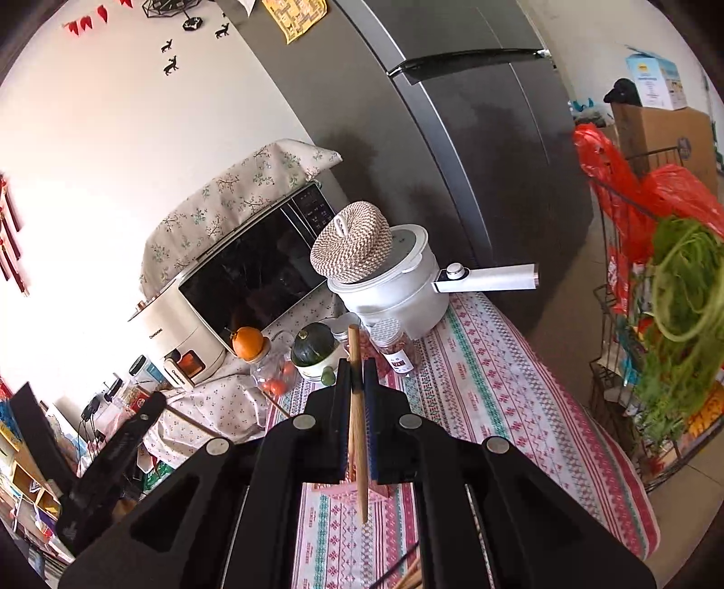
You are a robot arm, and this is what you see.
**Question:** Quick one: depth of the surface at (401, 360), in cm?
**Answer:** About 49.0 cm.

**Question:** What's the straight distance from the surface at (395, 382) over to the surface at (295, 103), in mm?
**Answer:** About 941 mm.

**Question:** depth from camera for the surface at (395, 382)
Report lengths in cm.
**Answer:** About 53.1 cm.

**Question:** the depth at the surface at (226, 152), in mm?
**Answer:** About 810 mm.

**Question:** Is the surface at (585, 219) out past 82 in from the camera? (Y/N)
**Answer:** N.

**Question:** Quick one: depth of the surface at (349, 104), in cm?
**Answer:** About 60.2 cm.

